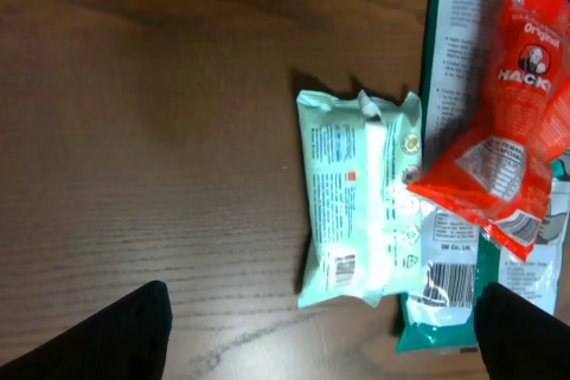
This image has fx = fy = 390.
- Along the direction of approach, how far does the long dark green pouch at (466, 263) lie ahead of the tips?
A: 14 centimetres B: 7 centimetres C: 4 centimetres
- A: 14 centimetres
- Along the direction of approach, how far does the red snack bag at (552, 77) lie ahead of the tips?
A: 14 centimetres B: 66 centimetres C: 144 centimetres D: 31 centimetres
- A: 14 centimetres
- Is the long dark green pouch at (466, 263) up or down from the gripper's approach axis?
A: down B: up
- A: down
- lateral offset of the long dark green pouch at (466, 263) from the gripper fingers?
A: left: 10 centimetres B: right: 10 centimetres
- B: right: 10 centimetres
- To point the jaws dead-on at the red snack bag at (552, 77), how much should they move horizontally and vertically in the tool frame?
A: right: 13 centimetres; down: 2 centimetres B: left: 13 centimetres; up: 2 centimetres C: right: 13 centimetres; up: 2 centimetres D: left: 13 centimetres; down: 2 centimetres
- C: right: 13 centimetres; up: 2 centimetres
